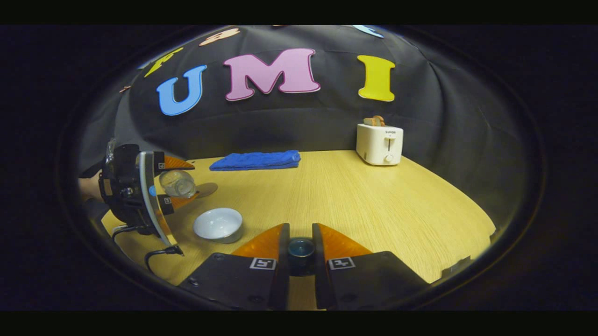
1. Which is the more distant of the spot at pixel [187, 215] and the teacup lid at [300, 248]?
The spot at pixel [187, 215].
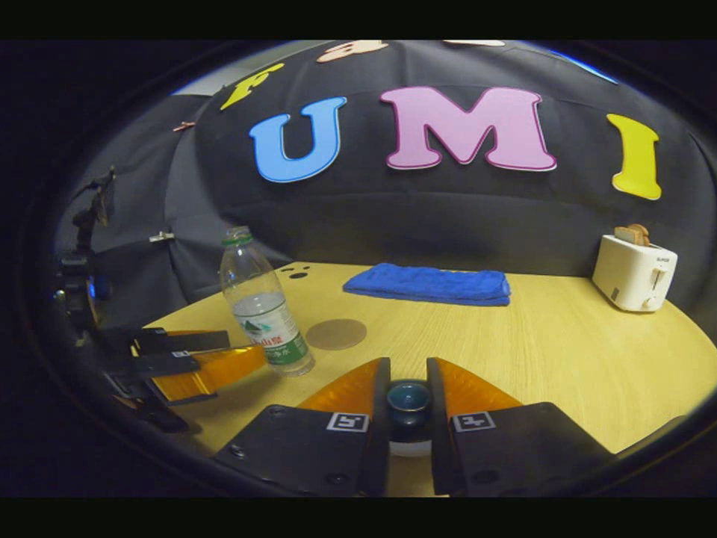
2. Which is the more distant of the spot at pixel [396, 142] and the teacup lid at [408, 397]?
The spot at pixel [396, 142].
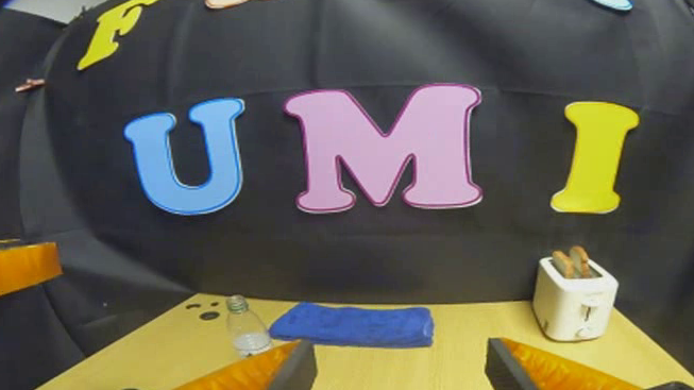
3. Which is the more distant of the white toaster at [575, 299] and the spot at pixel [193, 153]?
The spot at pixel [193, 153].
